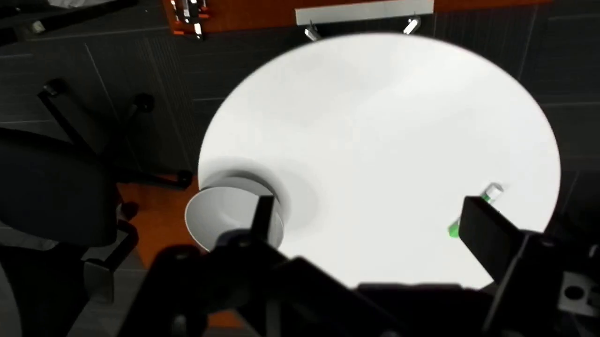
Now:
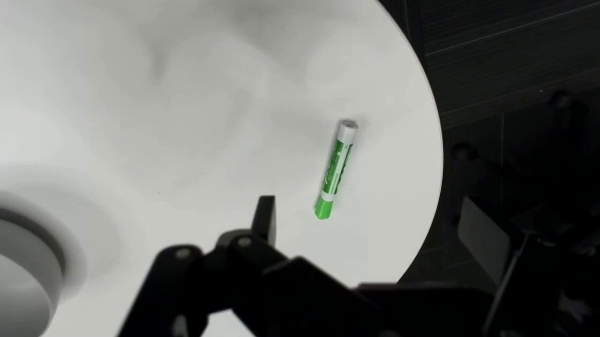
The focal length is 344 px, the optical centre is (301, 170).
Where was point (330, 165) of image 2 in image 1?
hidden
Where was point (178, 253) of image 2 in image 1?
on the gripper
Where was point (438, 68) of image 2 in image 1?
hidden
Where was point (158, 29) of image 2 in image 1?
[406, 111]
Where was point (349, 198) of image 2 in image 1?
hidden
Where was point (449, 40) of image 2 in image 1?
[550, 98]
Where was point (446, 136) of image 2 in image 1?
hidden
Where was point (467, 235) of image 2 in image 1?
on the gripper
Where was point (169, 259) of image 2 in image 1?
on the gripper
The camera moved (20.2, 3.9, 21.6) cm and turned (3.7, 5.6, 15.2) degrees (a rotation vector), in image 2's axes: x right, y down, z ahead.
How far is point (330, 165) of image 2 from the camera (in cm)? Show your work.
Match in image 1: hidden, so can't triangulate
Estimated depth ≈ 36.0 cm
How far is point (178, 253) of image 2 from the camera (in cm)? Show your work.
Match in image 1: it moves with the camera, so can't triangulate
Estimated depth ≈ 10.5 cm
